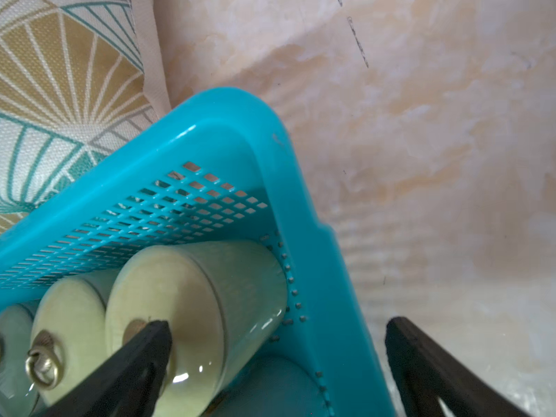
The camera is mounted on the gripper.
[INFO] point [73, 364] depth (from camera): 13 cm
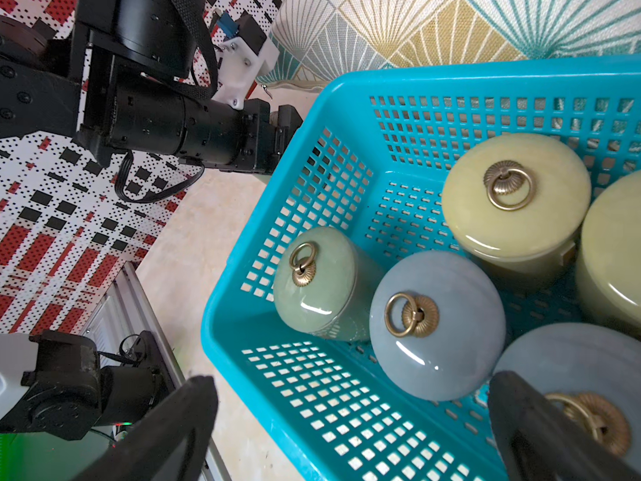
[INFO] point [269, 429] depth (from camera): 19 cm
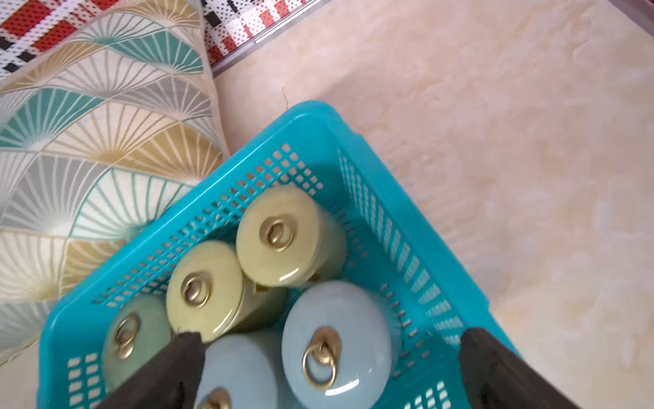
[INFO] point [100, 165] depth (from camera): 26 cm
